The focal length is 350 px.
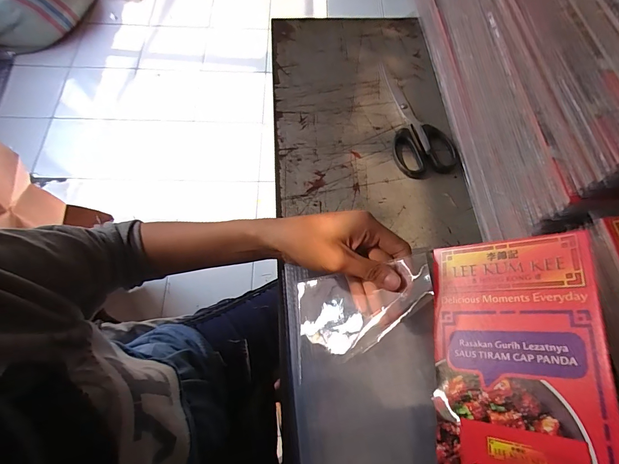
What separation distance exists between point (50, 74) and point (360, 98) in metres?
1.715

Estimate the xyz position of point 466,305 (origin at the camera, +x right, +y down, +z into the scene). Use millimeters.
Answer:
(119, 56, 266)

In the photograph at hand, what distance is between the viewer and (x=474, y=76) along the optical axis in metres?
0.401

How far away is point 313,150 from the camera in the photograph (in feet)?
1.435

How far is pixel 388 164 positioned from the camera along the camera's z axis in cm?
43.2

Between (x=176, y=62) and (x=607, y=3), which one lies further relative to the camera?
(x=176, y=62)

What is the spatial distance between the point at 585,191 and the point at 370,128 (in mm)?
255

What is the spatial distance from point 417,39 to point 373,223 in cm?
39.7

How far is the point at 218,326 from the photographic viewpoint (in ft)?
1.820

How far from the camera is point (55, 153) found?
1.569 m

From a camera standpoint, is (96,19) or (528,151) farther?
(96,19)

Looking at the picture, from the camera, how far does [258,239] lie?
11.59 inches

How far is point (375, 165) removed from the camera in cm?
43.3

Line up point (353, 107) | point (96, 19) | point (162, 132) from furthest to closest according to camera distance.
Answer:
point (96, 19) → point (162, 132) → point (353, 107)

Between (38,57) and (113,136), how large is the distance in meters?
0.460

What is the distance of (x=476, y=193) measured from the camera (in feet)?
1.326

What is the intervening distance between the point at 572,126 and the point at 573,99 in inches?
0.78

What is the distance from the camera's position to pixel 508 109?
1.103 feet

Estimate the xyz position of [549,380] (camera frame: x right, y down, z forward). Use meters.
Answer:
(0.149, 0.092, 0.218)

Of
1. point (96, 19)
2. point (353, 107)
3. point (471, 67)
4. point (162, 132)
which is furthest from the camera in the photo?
point (96, 19)

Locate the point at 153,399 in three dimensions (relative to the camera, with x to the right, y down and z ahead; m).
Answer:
(-0.126, 0.136, 0.284)

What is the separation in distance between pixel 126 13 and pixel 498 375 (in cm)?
229.1

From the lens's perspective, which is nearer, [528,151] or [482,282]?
[482,282]
